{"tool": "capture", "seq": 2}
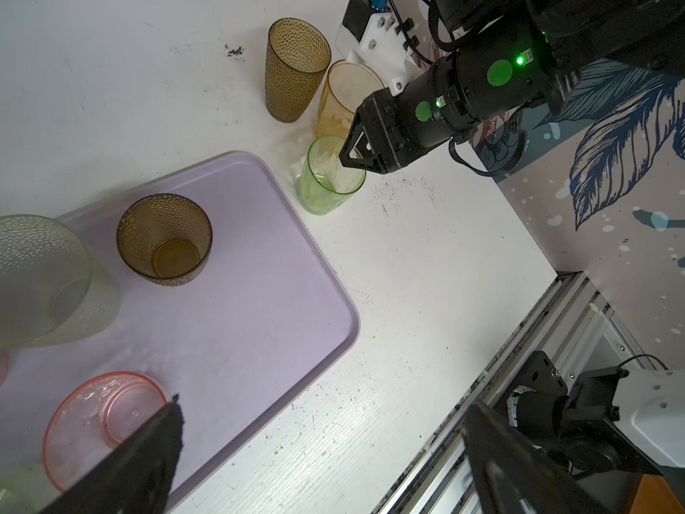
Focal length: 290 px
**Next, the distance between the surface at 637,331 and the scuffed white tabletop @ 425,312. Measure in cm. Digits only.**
45.6

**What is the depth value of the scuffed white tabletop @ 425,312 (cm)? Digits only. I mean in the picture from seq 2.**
42.1

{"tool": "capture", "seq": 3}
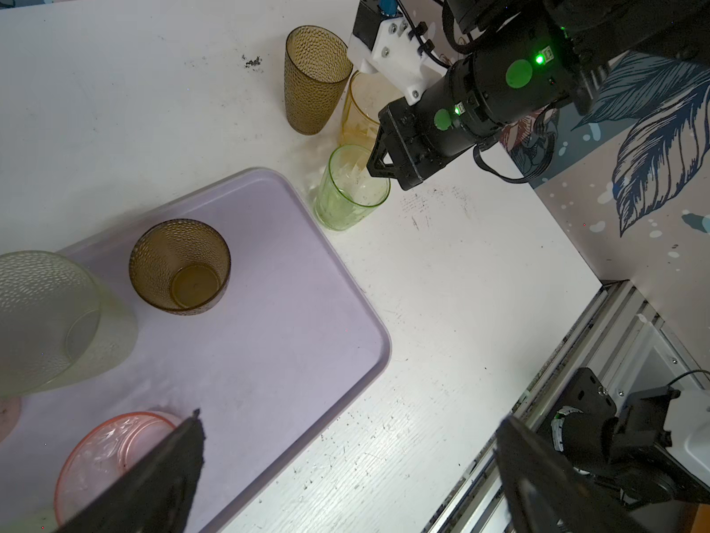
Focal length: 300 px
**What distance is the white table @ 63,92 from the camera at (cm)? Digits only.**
32.0

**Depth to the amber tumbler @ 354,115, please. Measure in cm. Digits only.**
34.3

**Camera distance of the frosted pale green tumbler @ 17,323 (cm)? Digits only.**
20.4

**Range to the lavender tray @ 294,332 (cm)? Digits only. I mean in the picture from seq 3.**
33.0

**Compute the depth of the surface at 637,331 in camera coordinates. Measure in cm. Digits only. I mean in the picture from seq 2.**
57.6

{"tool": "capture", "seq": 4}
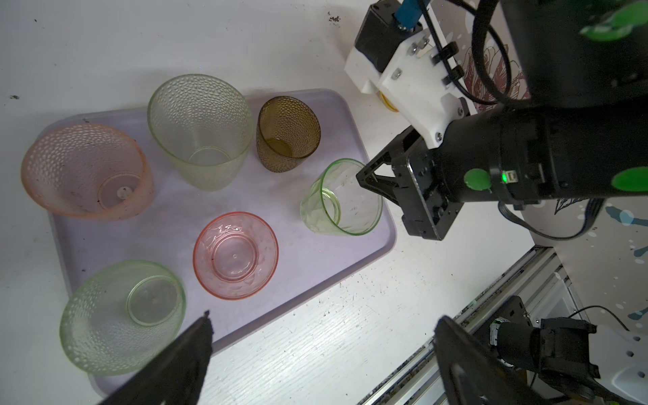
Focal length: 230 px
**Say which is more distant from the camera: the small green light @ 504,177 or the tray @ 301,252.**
tray

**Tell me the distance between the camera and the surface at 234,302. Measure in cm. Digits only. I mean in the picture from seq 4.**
26.5

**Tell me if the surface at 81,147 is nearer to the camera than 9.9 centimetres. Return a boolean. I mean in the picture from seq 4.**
false

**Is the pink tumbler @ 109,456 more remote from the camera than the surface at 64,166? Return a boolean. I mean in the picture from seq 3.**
false

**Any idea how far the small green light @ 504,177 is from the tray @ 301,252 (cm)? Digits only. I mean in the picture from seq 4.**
23.8

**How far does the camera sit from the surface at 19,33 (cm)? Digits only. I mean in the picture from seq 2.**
30.1

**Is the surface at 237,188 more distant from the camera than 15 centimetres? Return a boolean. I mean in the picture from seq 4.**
true

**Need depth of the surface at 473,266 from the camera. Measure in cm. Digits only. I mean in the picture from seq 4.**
44.1

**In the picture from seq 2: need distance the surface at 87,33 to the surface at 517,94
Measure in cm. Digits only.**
48.1

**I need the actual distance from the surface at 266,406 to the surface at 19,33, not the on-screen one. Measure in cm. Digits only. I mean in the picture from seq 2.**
48.7

